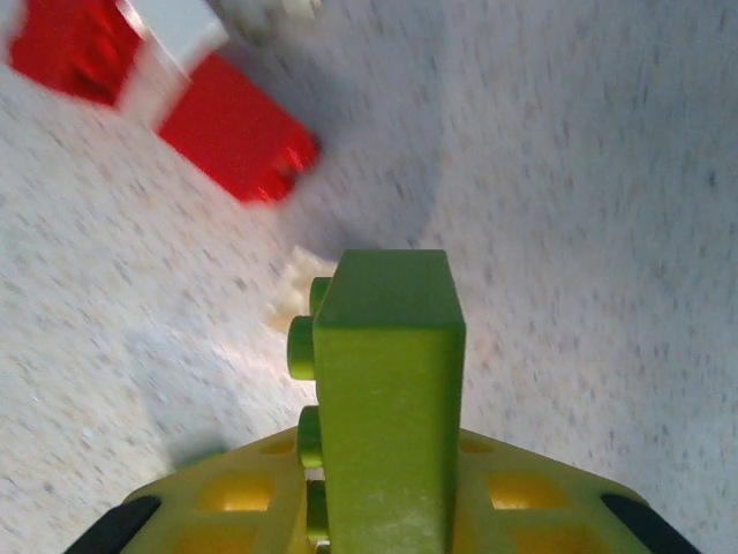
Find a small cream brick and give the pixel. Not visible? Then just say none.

(294,302)

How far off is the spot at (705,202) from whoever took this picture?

~16.4 cm.

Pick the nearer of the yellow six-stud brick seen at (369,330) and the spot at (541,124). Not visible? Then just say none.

none

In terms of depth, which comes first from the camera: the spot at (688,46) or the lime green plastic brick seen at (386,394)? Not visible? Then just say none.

The lime green plastic brick seen at (386,394).

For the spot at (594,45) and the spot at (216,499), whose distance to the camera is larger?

The spot at (594,45).

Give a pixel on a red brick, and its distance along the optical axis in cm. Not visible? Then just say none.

(236,143), 14.0 cm

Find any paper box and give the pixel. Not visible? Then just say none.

none

